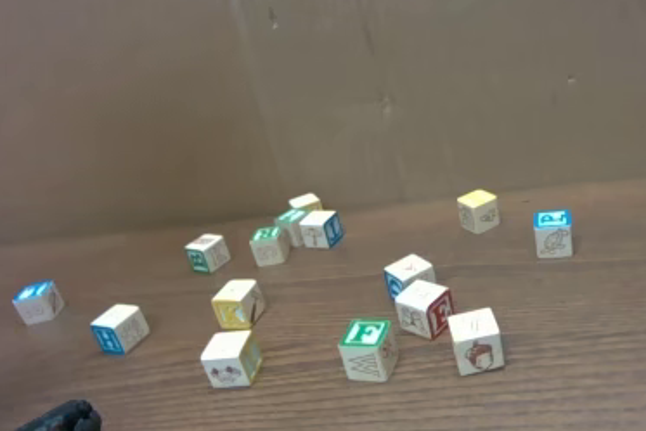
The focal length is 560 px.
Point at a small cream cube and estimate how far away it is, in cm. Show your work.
Position in the image: (231, 357)
Edge pixels: (201, 359), (262, 359)
Size in pixels = 262 - 201 = 61 px
Real size: about 4.4 cm
Distance from the camera = focal length * real size / size in pixels = 560 * 4.4 / 61 = 40.4 cm
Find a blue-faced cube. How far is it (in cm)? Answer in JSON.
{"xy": [38, 302], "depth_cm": 56.4}
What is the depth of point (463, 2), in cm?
54.8
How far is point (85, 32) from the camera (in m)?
0.655
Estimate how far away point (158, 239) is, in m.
0.715
